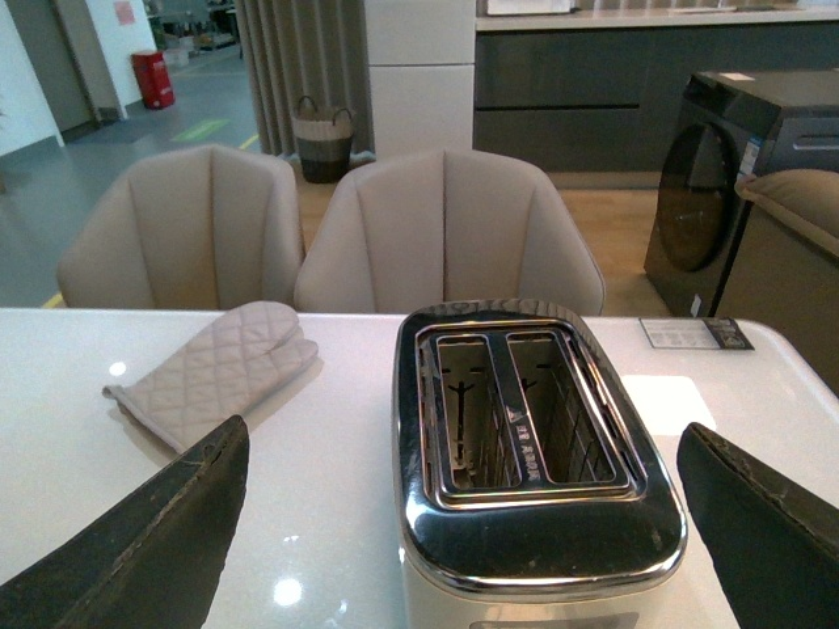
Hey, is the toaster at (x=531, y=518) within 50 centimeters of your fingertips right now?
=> Yes.
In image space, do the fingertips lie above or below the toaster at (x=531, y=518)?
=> Above.
